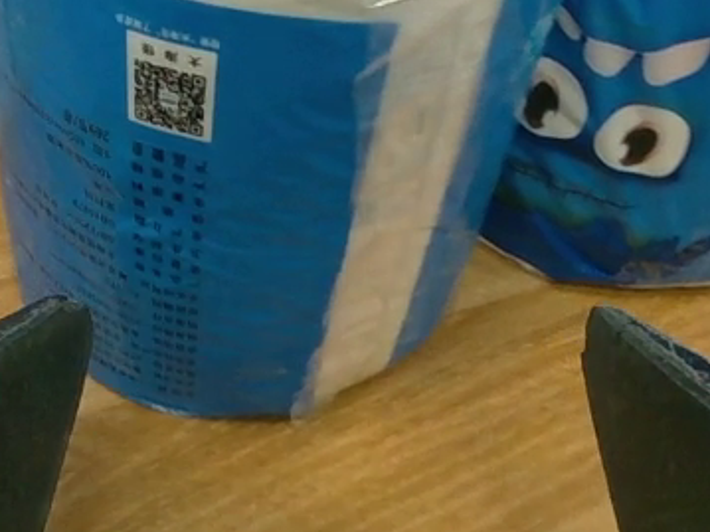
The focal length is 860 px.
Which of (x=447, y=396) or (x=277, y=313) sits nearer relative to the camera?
(x=277, y=313)

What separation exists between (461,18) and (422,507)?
0.099 metres

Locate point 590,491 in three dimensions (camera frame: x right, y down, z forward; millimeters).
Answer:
(50, 47, 182)

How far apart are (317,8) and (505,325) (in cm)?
11.9

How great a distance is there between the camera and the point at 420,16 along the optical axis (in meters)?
0.116

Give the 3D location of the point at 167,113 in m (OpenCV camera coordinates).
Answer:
(-0.026, -0.022, 0.120)

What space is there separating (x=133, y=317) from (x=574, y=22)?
10.6 centimetres

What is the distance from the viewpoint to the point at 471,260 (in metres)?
0.224

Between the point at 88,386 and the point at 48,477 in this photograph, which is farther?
the point at 88,386

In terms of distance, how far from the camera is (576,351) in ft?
0.684

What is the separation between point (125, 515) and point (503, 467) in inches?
3.04

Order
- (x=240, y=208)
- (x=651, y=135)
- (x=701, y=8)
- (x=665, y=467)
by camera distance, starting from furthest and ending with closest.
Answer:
(x=651, y=135)
(x=701, y=8)
(x=240, y=208)
(x=665, y=467)

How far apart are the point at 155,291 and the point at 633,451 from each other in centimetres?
8.2

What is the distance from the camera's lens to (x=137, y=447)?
17.2 cm

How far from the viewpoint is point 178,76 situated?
0.379 feet

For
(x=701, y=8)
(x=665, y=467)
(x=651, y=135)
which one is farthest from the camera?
(x=651, y=135)

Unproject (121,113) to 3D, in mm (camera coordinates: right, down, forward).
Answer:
(-33, -22, 122)

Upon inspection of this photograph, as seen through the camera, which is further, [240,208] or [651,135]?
[651,135]

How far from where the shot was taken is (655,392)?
0.371 feet

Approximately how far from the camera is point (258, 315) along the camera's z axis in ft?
0.499

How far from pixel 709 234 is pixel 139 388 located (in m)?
0.139

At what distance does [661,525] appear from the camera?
112 mm

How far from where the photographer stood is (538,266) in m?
0.221
